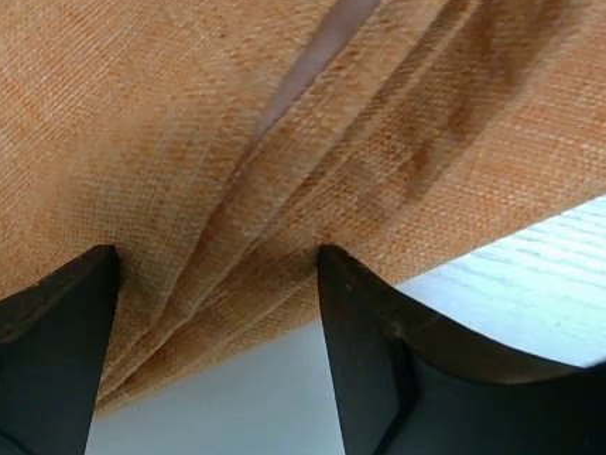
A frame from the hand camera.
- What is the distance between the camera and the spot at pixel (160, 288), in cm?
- 14.4 cm
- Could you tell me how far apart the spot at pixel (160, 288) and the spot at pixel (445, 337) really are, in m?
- 0.083 m
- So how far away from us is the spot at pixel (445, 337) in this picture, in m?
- 0.086 m
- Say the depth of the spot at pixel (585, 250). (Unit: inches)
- 6.5 in
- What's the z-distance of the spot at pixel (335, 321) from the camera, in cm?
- 12.3 cm
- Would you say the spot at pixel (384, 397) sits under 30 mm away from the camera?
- no
